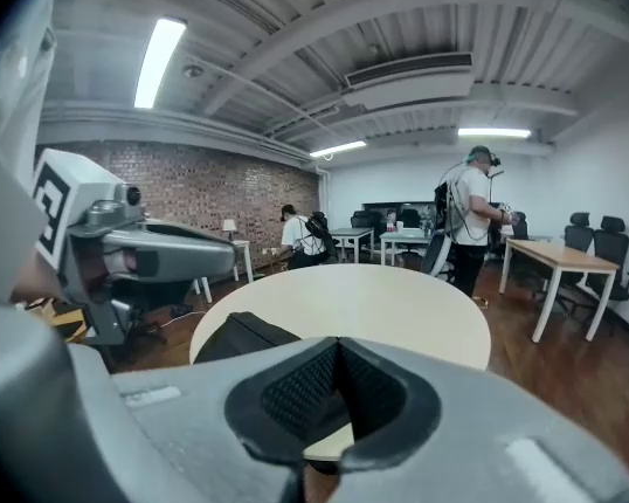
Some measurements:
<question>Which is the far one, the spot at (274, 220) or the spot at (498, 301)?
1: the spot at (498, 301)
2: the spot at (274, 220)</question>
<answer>2: the spot at (274, 220)</answer>
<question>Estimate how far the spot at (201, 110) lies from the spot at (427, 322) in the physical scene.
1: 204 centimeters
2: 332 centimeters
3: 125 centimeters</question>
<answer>2: 332 centimeters</answer>
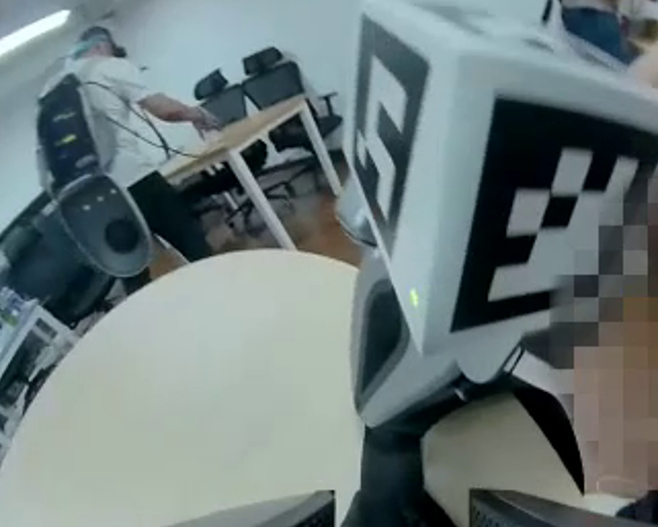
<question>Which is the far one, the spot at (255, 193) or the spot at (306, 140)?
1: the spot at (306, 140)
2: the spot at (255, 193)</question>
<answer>1: the spot at (306, 140)</answer>
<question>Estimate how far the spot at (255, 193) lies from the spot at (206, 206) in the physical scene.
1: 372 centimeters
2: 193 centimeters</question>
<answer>2: 193 centimeters</answer>
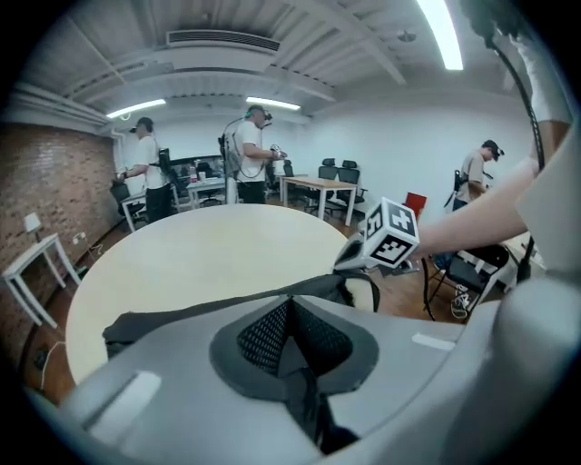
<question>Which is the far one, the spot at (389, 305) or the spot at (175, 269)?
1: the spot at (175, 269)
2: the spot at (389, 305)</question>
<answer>2: the spot at (389, 305)</answer>
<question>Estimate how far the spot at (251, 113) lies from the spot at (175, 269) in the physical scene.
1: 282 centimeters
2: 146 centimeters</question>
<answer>2: 146 centimeters</answer>
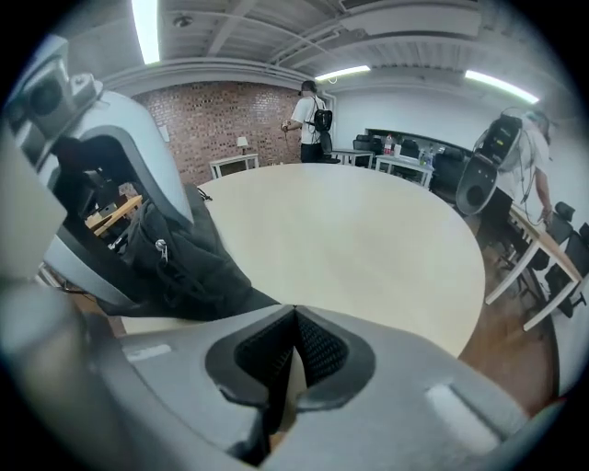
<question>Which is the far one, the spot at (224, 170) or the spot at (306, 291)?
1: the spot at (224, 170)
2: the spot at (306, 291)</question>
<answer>1: the spot at (224, 170)</answer>
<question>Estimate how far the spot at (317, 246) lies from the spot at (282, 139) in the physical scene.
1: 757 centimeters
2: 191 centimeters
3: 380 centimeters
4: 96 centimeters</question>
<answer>3: 380 centimeters</answer>
